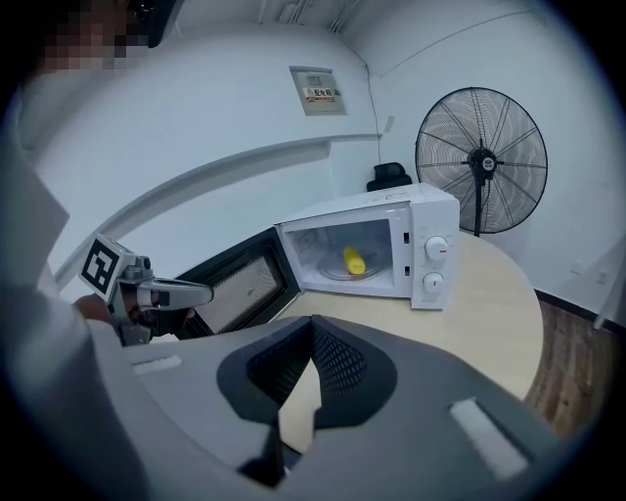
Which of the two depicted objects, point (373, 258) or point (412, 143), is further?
point (412, 143)

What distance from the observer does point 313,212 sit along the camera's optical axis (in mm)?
403

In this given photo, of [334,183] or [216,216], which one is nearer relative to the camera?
[216,216]

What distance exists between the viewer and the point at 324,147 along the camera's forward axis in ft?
3.99

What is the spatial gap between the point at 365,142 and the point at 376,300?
1.50 meters

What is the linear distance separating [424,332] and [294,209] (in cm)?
119.1

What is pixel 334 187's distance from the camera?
134.5cm

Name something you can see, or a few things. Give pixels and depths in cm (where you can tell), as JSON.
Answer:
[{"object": "open door", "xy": [235, 285], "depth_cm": 34.0}, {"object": "standing fan", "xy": [481, 162]}, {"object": "corn", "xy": [353, 260], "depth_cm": 40.1}]

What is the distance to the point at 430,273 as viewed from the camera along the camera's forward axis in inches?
9.30

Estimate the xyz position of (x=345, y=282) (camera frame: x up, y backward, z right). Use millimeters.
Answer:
(-104, -416, 93)

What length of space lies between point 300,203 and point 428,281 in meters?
1.16

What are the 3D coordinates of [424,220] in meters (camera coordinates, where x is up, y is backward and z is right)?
(0.043, -0.211, 0.183)

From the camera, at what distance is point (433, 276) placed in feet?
0.76

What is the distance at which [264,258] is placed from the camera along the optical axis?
1.316 feet

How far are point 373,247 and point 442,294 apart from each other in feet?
1.04

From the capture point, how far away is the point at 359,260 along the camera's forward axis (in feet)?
1.29

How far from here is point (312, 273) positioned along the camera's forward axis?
0.51m

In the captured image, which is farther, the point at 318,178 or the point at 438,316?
the point at 318,178
